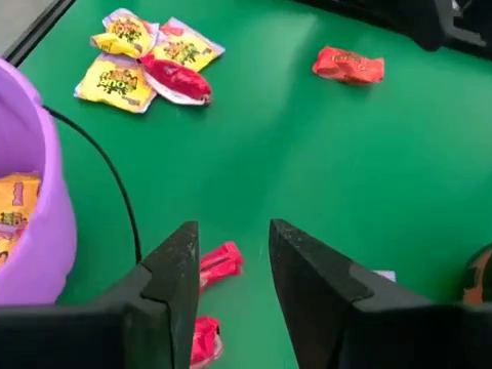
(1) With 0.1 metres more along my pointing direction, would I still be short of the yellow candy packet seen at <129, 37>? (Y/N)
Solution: Y.
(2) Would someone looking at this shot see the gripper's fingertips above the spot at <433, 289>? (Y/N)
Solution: Y.
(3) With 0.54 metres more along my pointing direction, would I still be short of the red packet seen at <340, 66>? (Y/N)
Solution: N.
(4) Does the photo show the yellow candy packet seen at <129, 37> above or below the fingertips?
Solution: The yellow candy packet seen at <129, 37> appears above the fingertips in the photo.
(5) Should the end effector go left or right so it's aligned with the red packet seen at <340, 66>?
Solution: Right, as far as I can tell.
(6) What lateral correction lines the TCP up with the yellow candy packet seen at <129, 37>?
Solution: 0.088 metres to the left, roughly.
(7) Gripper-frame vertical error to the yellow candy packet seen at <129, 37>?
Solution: Move 0.077 metres up.
